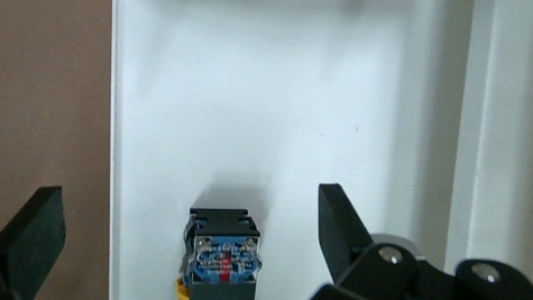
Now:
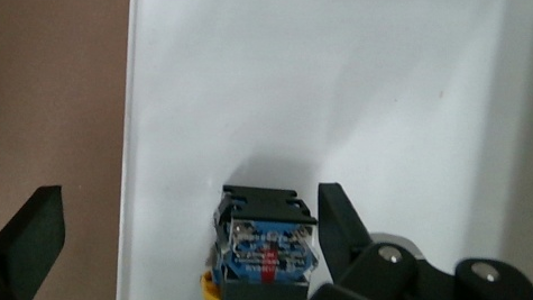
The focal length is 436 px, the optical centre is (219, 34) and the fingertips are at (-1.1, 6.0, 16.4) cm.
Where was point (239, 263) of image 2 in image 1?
[202, 269]
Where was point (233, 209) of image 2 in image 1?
[197, 228]
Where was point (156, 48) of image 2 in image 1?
[134, 104]
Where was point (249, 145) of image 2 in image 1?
[209, 176]
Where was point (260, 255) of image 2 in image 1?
[218, 262]
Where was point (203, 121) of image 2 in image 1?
[172, 160]
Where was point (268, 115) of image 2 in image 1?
[223, 152]
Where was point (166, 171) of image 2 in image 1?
[145, 199]
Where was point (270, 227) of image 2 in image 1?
[225, 240]
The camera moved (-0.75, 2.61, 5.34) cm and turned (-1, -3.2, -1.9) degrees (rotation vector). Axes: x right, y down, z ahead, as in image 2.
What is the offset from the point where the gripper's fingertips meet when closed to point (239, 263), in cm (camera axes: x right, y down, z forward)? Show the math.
Same point in image 1: (202, 269)
Lens distortion: small
Corrected for the turn = (202, 269) rotated by (1, 3.2, 1.9) degrees = (219, 259)
Disparity in x = 219 - 239 = -20 px
Pixels from centre = 219 - 219 = 0 px
Depth = (focal length · move right - pixels from centre · move ahead) / disparity = (436 · (-0.75) - 0 · 5.34) / (-20) = (-327 - 0) / (-20) = -327 / (-20) = 16.4 cm
Right of the camera = (x - centre x) · depth / focal length = (239 - 219) · 16.4 / 436 = 0.8 cm
Down from the camera = (y - centre y) · depth / focal length = (263 - 34) · 16.4 / 436 = 8.6 cm
Offset = (right, down, depth) - fingertips = (0.8, 8.6, 16.4) - (-1.1, 6.0, 16.4) = (1.9, 2.6, 0.0) cm
Between the fingers? no
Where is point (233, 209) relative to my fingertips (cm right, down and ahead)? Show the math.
Same point in image 1: (197, 228)
Lens distortion: small
Corrected for the turn = (197, 228) rotated by (1, 3.2, 1.9) degrees = (215, 218)
Disparity in x = 215 - 233 = -18 px
Pixels from centre = 215 - 219 = -4 px
Depth = (focal length · move right - pixels from centre · move ahead) / disparity = (436 · (-0.75) - (-4) · 5.34) / (-18) = (-327 - (-21.36)) / (-18) = -305.64 / (-18) = 17.0 cm
Right of the camera = (x - centre x) · depth / focal length = (233 - 219) · 17.0 / 436 = 0.5 cm
Down from the camera = (y - centre y) · depth / focal length = (209 - 34) · 17.0 / 436 = 6.8 cm
Offset = (right, down, depth) - fingertips = (0.5, 6.8, 17.0) - (-1.1, 6.0, 16.4) = (1.6, 0.8, 0.6) cm
Between the fingers? yes
